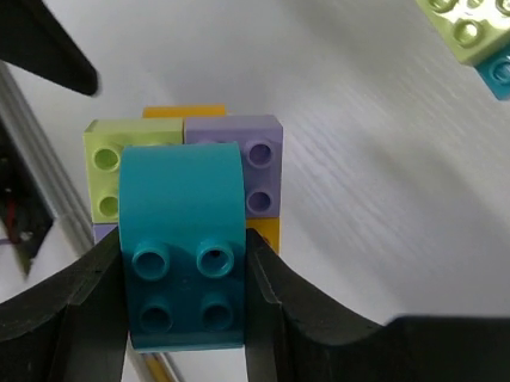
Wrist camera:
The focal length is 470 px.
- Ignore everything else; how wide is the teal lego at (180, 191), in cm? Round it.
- Probably around 3 centimetres.
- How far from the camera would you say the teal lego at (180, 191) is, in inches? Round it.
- The teal lego at (180, 191) sits about 5 inches away.
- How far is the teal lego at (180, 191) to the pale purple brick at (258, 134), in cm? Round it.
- Somewhere around 4 centimetres.
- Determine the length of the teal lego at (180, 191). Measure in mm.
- around 55 millimetres
